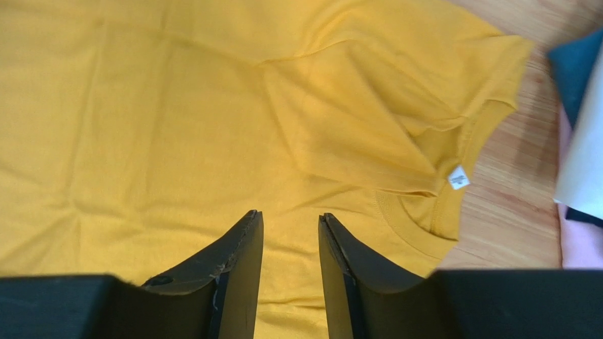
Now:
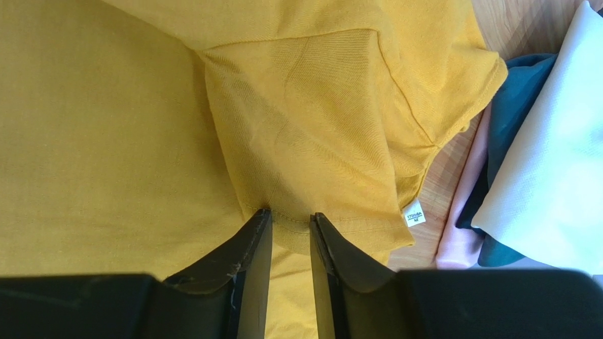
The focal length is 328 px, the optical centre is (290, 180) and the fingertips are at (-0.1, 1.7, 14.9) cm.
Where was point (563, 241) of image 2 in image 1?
out of view
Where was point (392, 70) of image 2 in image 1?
[394, 64]
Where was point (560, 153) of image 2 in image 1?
out of view
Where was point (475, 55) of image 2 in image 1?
[485, 42]
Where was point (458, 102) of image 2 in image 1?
[475, 79]
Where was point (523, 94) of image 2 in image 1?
[582, 64]
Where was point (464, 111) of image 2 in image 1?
[482, 85]
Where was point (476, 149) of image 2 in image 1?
[562, 130]
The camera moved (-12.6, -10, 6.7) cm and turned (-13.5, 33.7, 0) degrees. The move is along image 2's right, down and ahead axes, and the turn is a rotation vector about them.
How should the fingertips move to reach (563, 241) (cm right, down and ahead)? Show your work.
Match in image 1: out of view, so can't triangulate
Depth by eye ≈ 26.6 cm
Right of the camera ≈ 22.4 cm
Down from the camera ≈ 5.0 cm
Offset = (right, down, depth) − fingertips = (22.4, 5.0, 26.6) − (-0.1, 1.7, 14.9) = (22.5, 3.3, 11.7) cm
Between the fingers? no
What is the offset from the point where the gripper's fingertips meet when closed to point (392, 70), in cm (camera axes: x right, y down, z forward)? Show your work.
Match in image 1: (394, 64)
Lens distortion: small
Without the rotation = (394, 64) rotated by (13.5, -33.7, 0) degrees = (195, -33)
Disparity in x = 195 − 392 = -197 px
Pixels from centre = 195 − 290 = -95 px
Depth = (focal length × move right − pixels from centre × move ahead) ÷ disparity = (328 × (-12.6) − (-95) × 6.7) ÷ (-197) = (-4132.8 − (-636.5)) ÷ (-197) = -3496.3 ÷ (-197) = 17.7 cm
Right of the camera = (x − centre x) × depth ÷ focal length = (392 − 290) × 17.7 ÷ 328 = 5.5 cm
Down from the camera = (y − centre y) × depth ÷ focal length = (70 − 180) × 17.7 ÷ 328 = -5.9 cm
Offset = (right, down, depth) − fingertips = (5.5, -5.9, 17.7) − (-0.1, 1.7, 14.9) = (5.6, -7.6, 2.8) cm
Between the fingers? no
